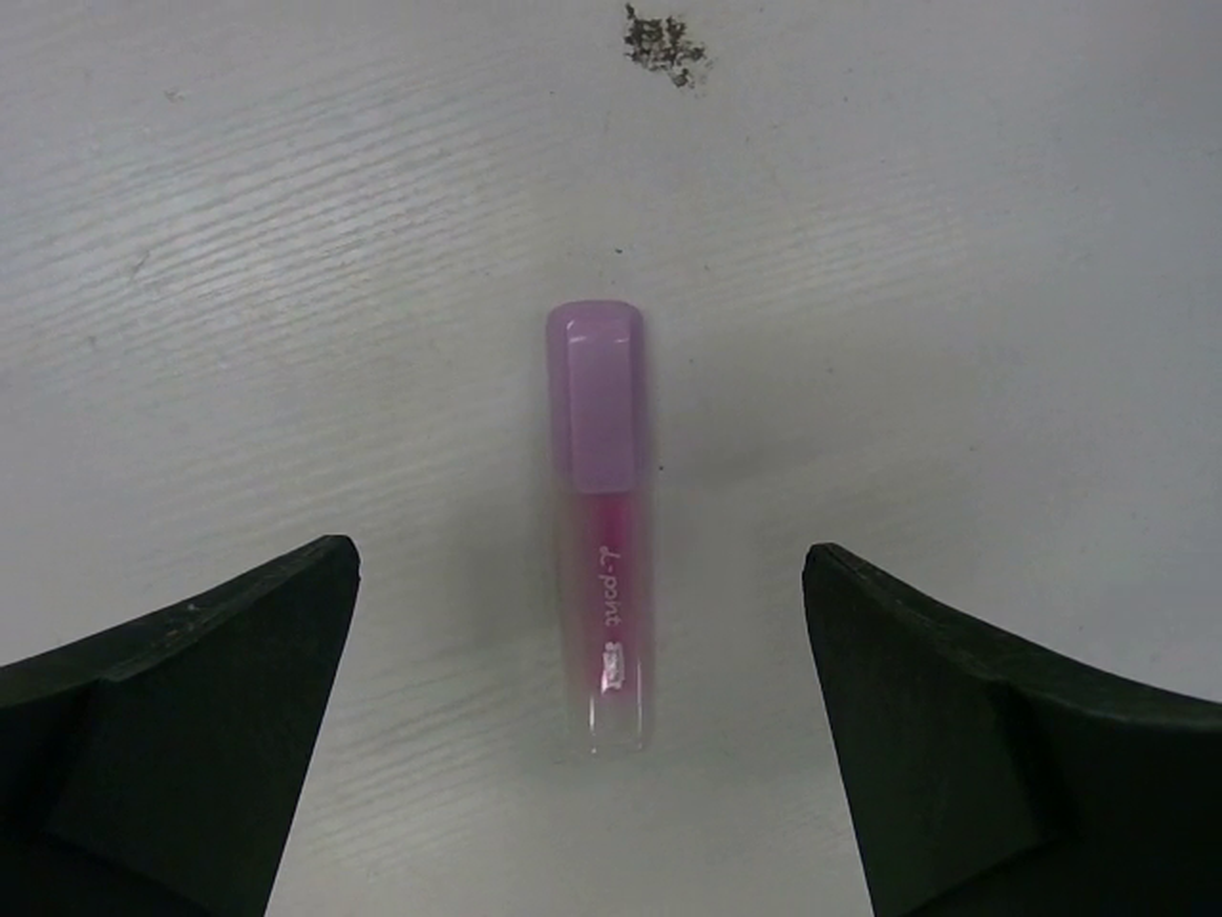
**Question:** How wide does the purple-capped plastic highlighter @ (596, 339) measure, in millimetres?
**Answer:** Just about 23 millimetres.

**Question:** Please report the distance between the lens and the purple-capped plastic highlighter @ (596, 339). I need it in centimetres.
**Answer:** The depth is 17.3 centimetres.

